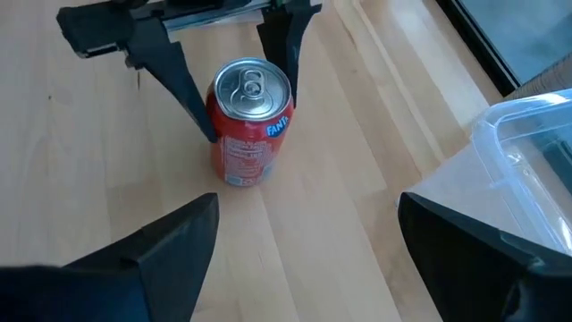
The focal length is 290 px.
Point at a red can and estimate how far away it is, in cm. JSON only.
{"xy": [248, 97], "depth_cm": 20.1}
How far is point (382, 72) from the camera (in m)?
0.400
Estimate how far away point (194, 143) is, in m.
0.310
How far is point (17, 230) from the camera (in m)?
0.248
